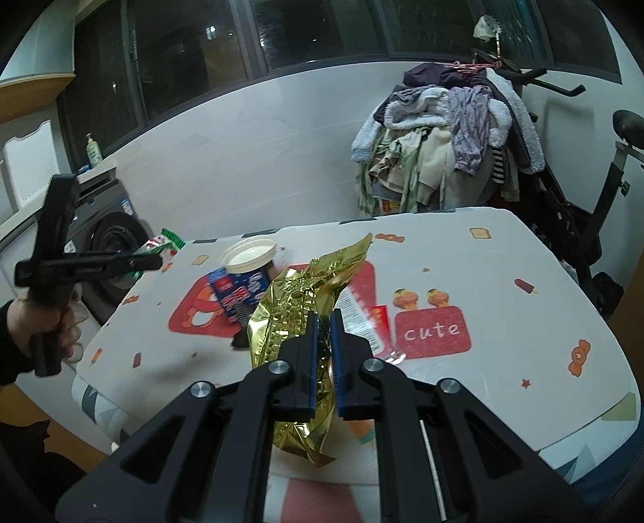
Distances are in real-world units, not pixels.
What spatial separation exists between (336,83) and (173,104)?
0.920 meters

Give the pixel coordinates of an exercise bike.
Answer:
(596, 209)

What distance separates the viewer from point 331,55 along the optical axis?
1011 mm

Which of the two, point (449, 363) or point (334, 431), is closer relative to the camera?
point (334, 431)

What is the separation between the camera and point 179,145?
1.007m

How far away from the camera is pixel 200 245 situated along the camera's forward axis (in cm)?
66.2

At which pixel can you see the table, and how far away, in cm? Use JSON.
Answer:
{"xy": [503, 322], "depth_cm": 24.9}

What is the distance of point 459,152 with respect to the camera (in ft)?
1.944

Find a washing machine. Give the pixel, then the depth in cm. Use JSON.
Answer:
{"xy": [109, 237], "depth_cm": 90.6}

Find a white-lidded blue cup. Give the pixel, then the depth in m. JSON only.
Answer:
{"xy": [248, 278], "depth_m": 0.350}

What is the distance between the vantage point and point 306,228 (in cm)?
60.0

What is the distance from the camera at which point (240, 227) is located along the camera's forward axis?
129.0 centimetres

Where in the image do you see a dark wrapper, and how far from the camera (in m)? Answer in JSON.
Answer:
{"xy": [240, 341], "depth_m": 0.325}

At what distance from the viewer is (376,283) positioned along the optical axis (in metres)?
0.377

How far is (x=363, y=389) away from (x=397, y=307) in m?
0.277

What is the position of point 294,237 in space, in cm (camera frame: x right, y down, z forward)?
(-6.6, -4.8, 57.7)

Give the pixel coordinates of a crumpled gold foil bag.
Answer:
(302, 306)

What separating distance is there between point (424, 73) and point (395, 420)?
114.5 cm

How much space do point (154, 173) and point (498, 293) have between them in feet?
4.843

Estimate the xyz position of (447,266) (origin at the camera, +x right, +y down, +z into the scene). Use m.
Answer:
(0.204, 0.015, 0.368)

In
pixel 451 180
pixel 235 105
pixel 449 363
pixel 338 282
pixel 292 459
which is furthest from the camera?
pixel 235 105

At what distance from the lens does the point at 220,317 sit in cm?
38.6

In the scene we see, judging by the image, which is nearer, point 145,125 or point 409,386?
point 409,386
